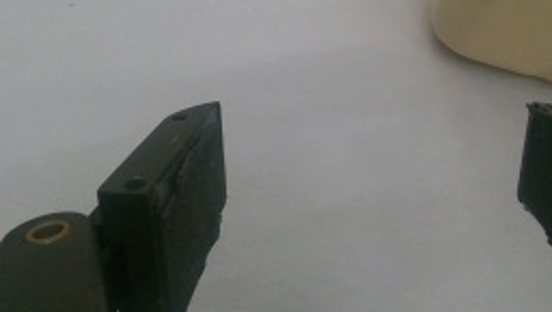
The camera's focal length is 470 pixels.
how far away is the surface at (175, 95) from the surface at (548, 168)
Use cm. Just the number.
12.9
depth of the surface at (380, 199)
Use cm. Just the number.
16.1
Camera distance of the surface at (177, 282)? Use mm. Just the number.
76
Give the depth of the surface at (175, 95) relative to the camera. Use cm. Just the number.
17.7
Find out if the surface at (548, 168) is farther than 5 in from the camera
No.
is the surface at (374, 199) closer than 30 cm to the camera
Yes.
